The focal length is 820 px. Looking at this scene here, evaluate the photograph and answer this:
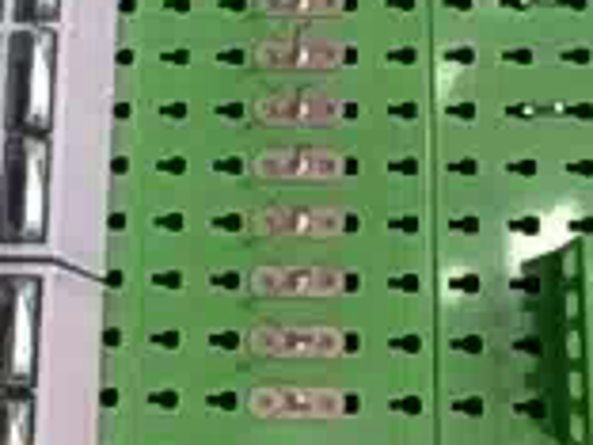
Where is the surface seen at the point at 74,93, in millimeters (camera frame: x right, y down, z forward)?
(-164, -95, 591)

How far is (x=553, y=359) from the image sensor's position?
26.59 inches

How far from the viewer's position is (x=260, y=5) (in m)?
0.737

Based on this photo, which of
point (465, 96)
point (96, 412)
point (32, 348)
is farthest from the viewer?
point (465, 96)

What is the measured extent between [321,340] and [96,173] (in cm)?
23.0

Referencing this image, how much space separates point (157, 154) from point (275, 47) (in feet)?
0.462

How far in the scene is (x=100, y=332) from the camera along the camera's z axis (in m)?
0.676

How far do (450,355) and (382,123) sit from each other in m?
0.204

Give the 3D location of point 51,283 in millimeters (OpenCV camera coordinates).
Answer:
(-164, 41, 537)

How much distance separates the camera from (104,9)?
2.258 feet

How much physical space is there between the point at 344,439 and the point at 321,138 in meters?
0.253

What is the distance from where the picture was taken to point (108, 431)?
2.199ft

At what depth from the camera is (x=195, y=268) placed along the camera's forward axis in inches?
27.39

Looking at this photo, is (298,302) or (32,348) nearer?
(32,348)

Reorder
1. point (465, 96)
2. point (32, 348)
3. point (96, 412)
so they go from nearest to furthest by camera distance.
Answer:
point (32, 348)
point (96, 412)
point (465, 96)

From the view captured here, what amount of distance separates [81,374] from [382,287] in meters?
0.255

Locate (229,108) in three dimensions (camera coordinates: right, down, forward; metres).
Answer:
(-0.061, -0.102, 0.733)

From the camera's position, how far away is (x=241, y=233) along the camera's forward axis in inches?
27.63

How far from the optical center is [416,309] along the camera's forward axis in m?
0.692

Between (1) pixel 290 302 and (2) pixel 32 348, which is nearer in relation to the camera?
(2) pixel 32 348

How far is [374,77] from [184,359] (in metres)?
0.293

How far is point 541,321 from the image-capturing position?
69.1 centimetres

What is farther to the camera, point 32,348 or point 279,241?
point 279,241
